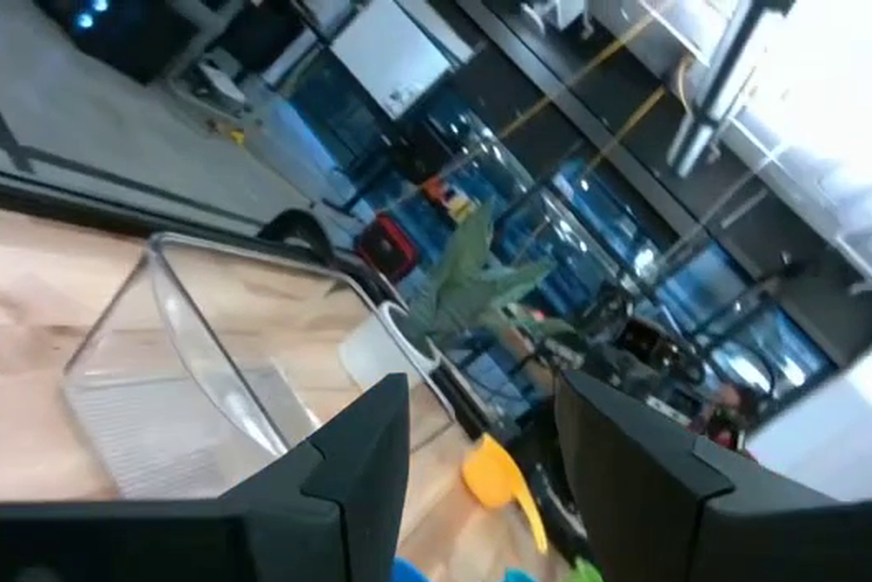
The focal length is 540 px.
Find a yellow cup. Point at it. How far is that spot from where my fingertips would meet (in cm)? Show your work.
Where the fingertips would meet: at (482, 396), depth ≈ 11.0 cm
Yellow cup: at (492, 477), depth ≈ 62.2 cm
Ahead = object depth − fingertip depth = 62.2 − 11.0 = 51.2 cm
Right of the fingertips ≈ 5.8 cm
Down from the fingertips ≈ 18.5 cm
Distance = √(ahead² + right² + down²) = √(51.2² + 5.8² + 18.5²) = 54.7 cm
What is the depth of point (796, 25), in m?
2.62
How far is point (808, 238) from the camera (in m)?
3.46
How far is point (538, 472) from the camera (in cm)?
77.9
